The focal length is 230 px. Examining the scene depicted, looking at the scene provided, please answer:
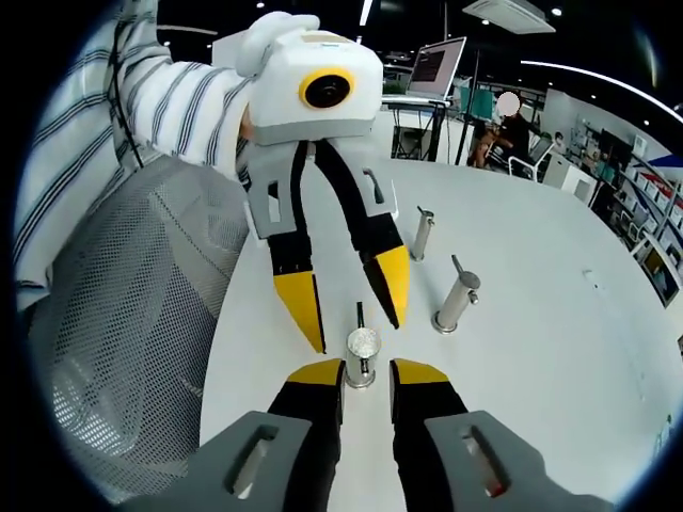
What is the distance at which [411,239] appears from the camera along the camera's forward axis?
0.992ft

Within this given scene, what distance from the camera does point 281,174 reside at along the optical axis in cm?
12.0

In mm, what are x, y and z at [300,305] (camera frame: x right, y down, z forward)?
(-29, 23, 114)

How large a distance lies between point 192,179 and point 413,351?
1.148 feet

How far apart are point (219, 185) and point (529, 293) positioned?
473mm

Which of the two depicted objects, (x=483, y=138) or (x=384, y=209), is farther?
(x=483, y=138)

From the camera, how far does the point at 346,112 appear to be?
107 mm

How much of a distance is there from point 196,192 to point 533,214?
2.148 ft

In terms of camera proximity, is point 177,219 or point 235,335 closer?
point 235,335

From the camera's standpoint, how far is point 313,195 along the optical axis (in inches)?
15.18

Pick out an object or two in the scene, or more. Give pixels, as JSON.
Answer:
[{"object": "thin cotter pin", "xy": [361, 317]}]

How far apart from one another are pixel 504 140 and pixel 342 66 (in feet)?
7.755

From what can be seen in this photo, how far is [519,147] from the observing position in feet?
5.135

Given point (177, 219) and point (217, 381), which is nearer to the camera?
point (217, 381)

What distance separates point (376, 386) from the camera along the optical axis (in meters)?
0.161

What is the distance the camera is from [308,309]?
0.115 metres

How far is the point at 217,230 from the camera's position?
10.95 inches

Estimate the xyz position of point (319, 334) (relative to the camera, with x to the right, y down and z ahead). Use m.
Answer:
(-0.019, 0.039, 0.115)
